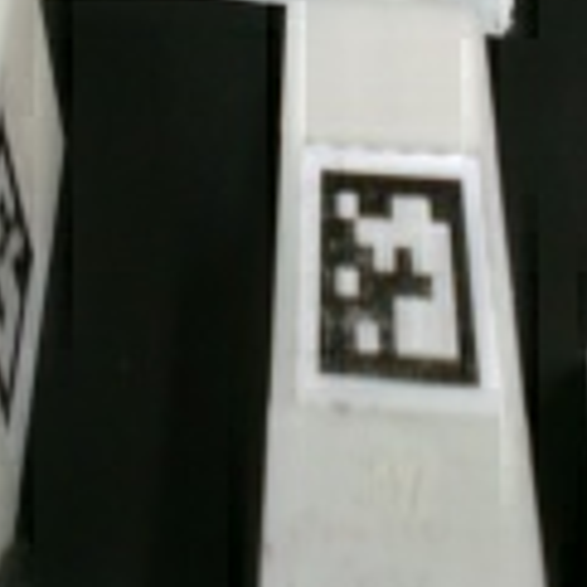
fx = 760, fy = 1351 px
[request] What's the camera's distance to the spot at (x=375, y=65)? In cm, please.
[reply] 11.4 centimetres
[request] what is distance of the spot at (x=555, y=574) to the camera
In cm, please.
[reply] 11.7 centimetres
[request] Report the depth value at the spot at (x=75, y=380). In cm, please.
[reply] 12.9 centimetres
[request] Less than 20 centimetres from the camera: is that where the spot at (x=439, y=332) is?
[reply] yes
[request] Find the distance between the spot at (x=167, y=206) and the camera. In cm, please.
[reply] 14.4 centimetres
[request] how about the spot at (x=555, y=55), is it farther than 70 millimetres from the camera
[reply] yes
